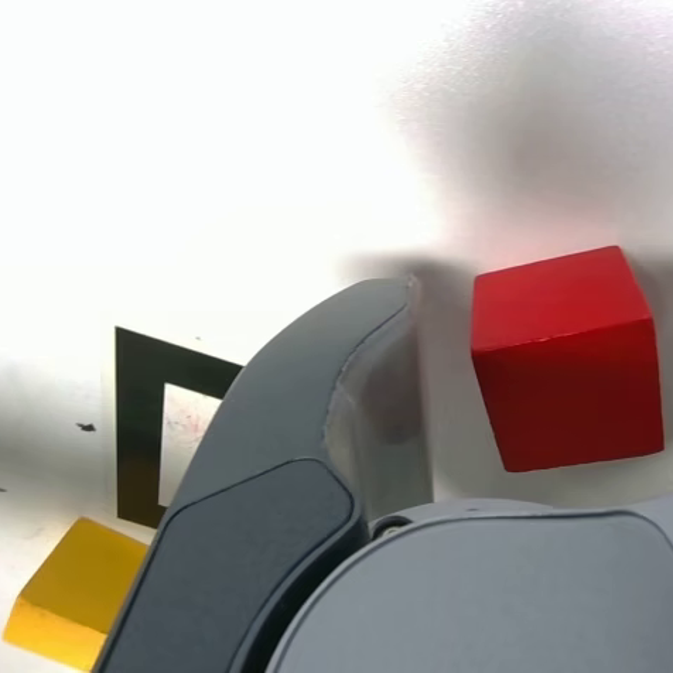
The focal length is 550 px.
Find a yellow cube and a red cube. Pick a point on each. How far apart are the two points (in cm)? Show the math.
Yellow cube: pixel (69, 595), depth ~ 22.1 cm
Red cube: pixel (566, 355), depth ~ 12.4 cm
Offset in the image plane ~ 20.0 cm
Depth offset = 22.1 - 12.4 = 9.7 cm
Distance = sqrt(offset in the image plane**2 + depth offset**2) = sqrt(20.0**2 + 9.7**2) = 22.2 cm
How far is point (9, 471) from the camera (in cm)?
23.3
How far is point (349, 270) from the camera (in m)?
0.16
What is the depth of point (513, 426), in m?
0.14
